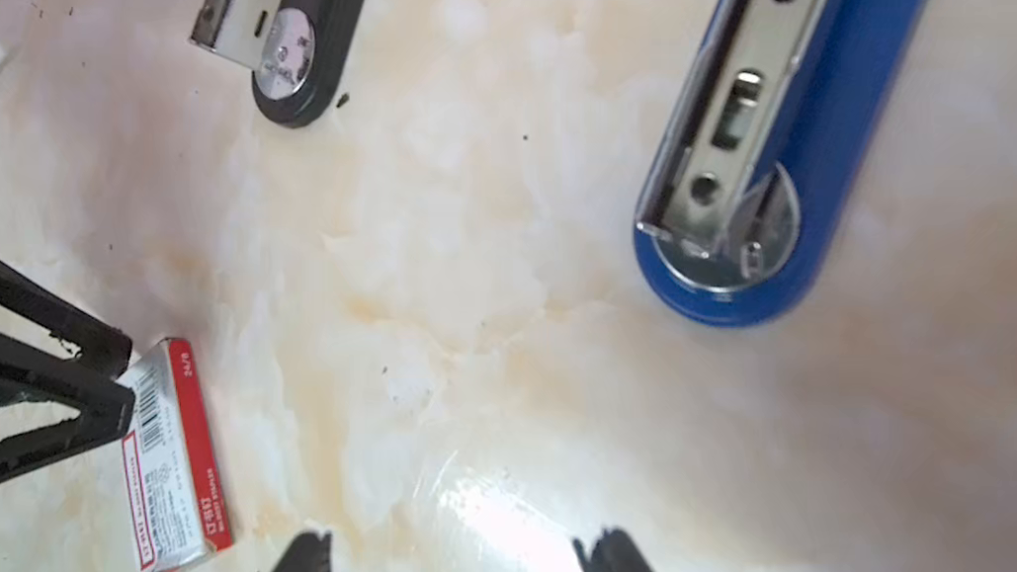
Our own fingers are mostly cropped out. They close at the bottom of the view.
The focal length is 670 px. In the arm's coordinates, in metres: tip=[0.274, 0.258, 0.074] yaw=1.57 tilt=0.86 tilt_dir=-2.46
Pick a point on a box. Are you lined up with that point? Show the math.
Box: at (179, 512)
Where the gripper would land if lowered straight down: (625, 475)
Error right in the picture ≈ -0.158 m
Error up in the picture ≈ -0.030 m
Picture right, in the arm's axes = (cos(yaw), sin(yaw)) = (cos(1.57), sin(1.57)) = (0.001, 1.000)
Picture up, in the arm's axes = (-sin(yaw), cos(yaw)) = (-1.000, 0.001)
Move = error right × picture right + error up × picture up = -0.158 × (0.001, 1.000) + (-0.030) × (-1.000, 0.001) = (0.030, -0.158) m
New position = tip + move = (0.274, 0.258) + (0.030, -0.158) = (0.304, 0.100) m
Length of the move = √(0.030² + (-0.158)²) = 0.161 m
Lined up (within 0.02 m)? 0.161 ≥ 0.02, so no
